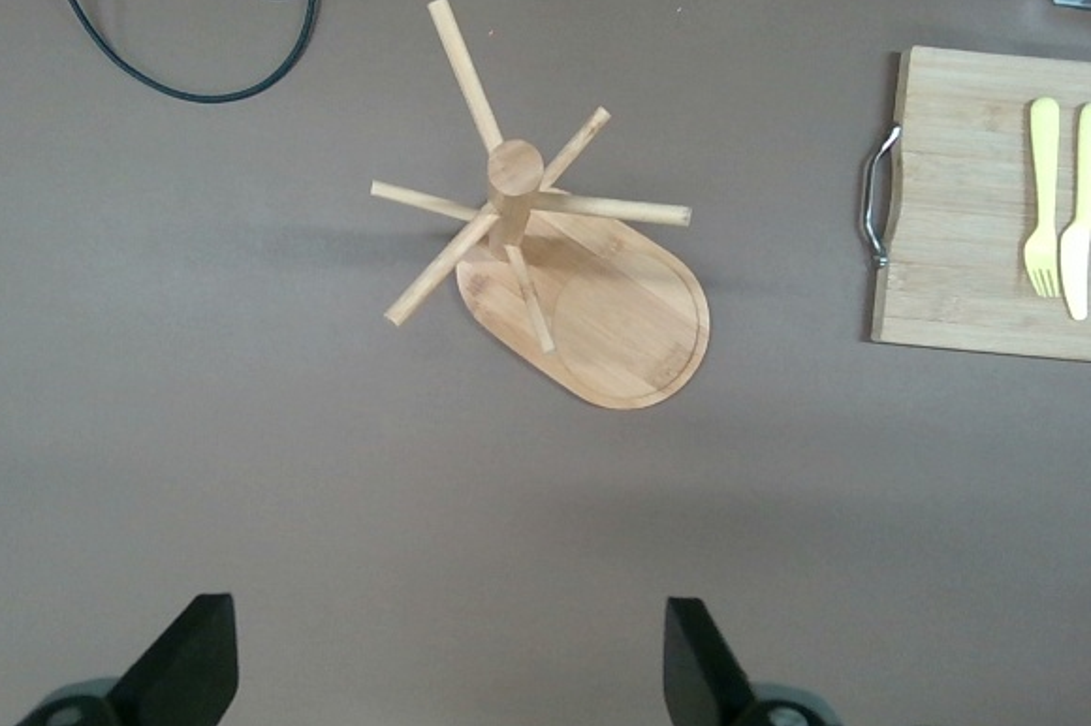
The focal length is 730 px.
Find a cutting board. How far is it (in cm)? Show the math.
Position in the image: (954, 290)
Edge pixels: (980, 351), (1008, 57)
Apparent size = √((1008 − 980)² + (351 − 57)²) = 295 px
Physical size ≈ 23.8 cm
Distance = focal length × physical size / apparent size = 730 × 23.8 / 295 = 58.9 cm
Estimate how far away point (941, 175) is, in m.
0.59
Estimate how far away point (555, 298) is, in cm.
59.4
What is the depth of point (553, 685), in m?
0.61
